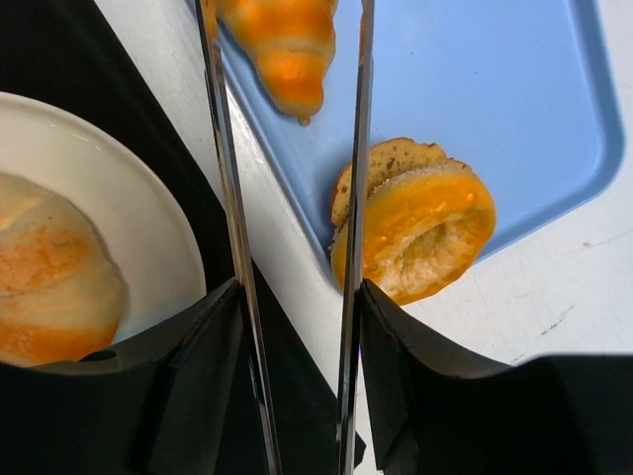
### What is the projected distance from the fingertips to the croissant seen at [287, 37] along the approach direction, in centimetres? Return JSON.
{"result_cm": 11.2}

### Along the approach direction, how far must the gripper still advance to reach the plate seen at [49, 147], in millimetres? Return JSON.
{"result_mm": 80}

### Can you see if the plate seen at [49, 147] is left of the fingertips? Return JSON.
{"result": true}

